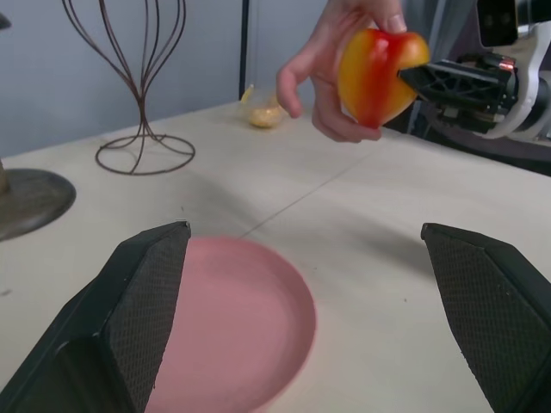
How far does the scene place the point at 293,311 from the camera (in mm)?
302

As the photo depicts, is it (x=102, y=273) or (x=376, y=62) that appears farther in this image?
(x=376, y=62)

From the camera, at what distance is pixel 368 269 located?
0.36 m

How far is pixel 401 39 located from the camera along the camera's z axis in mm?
250

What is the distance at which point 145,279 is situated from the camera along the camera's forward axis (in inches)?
2.78

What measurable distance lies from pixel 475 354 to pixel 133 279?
0.251 ft

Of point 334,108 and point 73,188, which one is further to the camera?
point 73,188

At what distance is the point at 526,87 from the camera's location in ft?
0.89

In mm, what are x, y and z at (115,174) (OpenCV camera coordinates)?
(-236, -49, 500)

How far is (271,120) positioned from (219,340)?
0.50 m

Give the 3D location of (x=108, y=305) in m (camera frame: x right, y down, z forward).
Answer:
(-0.030, 0.018, 0.060)

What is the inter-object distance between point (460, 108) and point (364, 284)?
0.599 feet

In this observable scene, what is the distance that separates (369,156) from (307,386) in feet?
1.55

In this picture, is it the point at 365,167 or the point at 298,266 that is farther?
the point at 365,167

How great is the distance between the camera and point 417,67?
247 millimetres

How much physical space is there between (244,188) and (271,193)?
4.0 centimetres

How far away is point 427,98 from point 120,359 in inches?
10.50

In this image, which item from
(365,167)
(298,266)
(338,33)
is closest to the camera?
(338,33)

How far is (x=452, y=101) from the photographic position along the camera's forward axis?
0.840 feet

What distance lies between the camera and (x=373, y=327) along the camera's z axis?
0.30 metres

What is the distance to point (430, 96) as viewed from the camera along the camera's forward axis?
10.03 inches

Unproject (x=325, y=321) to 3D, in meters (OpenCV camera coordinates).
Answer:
(0.044, 0.101, 0.301)

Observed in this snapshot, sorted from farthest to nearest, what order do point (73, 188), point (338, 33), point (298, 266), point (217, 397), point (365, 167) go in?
point (365, 167) → point (73, 188) → point (298, 266) → point (338, 33) → point (217, 397)
